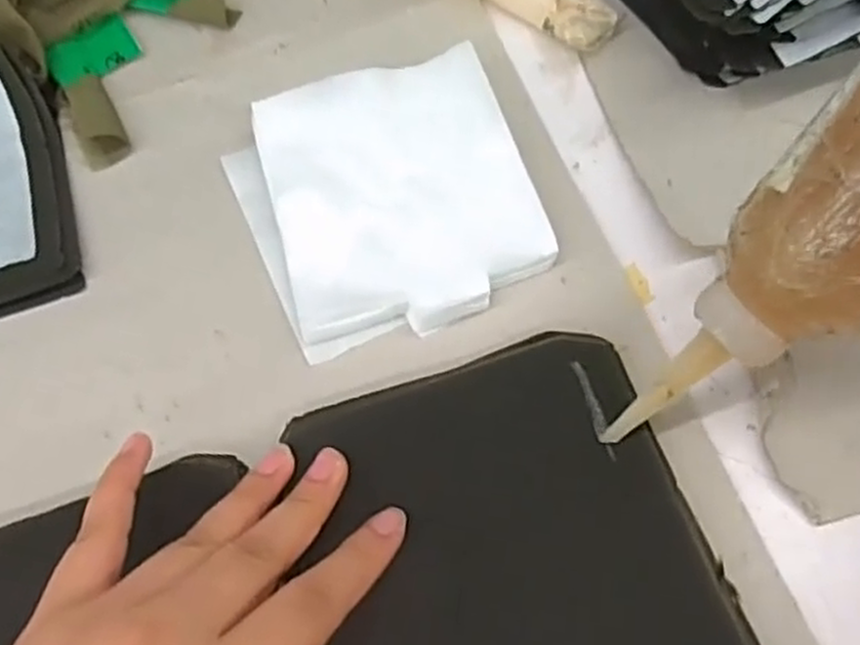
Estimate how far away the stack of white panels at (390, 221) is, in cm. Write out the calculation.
Edge pixels: (335, 74), (442, 328)
Actual size: about 11.8 cm
Size in pixels = sqrt((442 - 335)^2 + (328 - 74)^2) = 276 px
Focal length: about 780 px
Distance = focal length * actual size / size in pixels = 780 * 11.8 / 276 = 33.3 cm
